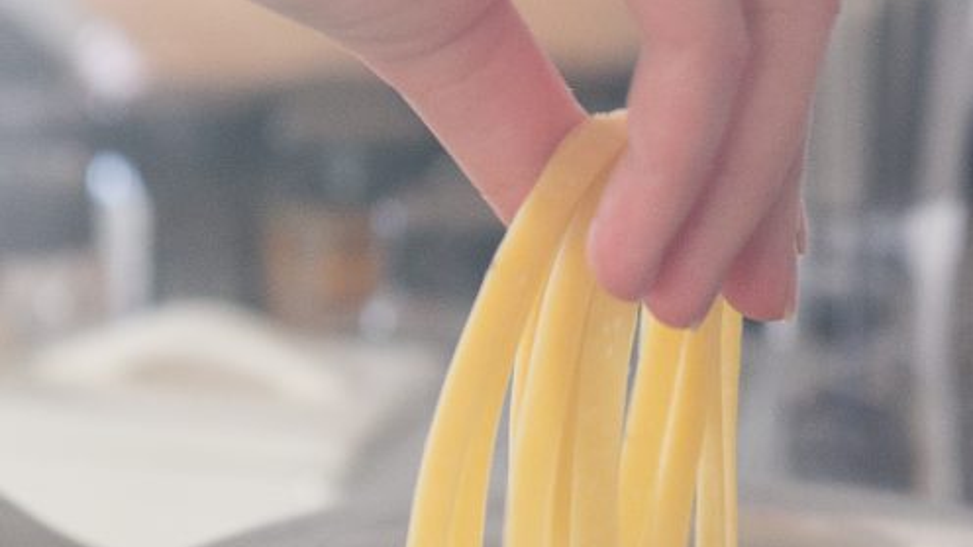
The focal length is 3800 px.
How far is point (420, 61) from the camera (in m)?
0.680
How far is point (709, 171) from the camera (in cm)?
64.7
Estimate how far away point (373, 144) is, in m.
1.327
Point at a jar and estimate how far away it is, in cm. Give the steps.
Pixel: (332, 197)
Edge pixels: (301, 324), (359, 85)
Apparent size = √((359 - 301)² + (324 - 85)²) = 246 px
Physical size ≈ 8.8 cm
Depth = focal length · physical size / apparent size = 3800 · 8.8 / 246 = 135.9 cm
